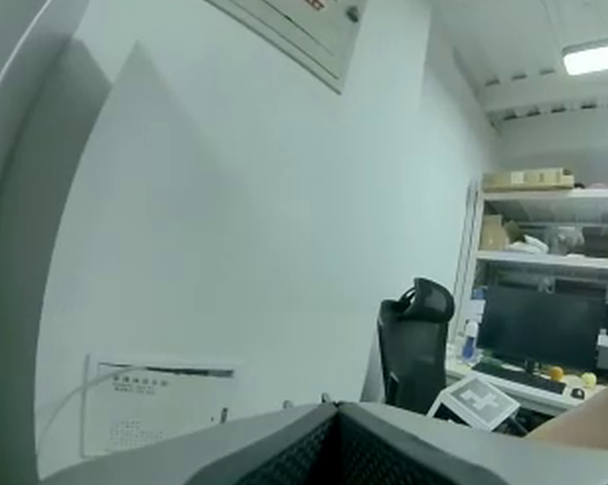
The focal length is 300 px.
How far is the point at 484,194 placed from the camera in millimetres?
1785

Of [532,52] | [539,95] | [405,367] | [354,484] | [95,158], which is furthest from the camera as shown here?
[539,95]

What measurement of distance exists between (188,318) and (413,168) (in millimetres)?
1260

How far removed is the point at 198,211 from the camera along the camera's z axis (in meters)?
0.595

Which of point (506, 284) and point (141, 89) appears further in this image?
point (506, 284)

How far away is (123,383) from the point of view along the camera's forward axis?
501 millimetres

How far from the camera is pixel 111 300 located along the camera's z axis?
1.634ft

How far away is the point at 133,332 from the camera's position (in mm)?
521

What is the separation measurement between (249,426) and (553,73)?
2787 mm

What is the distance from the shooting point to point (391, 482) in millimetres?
67

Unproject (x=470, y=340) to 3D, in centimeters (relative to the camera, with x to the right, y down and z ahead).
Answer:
(91.3, 54.4, 144.0)

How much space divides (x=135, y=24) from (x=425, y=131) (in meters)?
1.431

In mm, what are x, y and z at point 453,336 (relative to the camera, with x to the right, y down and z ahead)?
(943, 603, 1703)

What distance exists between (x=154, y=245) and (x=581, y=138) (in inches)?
116.53

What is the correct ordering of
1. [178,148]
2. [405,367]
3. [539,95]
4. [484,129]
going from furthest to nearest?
1. [484,129]
2. [539,95]
3. [405,367]
4. [178,148]

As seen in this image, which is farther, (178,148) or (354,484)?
(178,148)

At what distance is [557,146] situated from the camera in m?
1.937

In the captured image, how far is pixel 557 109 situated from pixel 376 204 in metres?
2.443

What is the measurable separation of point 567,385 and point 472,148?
1678mm

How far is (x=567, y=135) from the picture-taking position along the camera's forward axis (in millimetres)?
1874

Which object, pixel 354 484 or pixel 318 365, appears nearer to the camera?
pixel 354 484

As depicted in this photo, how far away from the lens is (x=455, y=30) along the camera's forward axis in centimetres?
164.6

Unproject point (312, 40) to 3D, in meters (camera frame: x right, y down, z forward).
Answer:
(0.014, -0.558, 0.734)
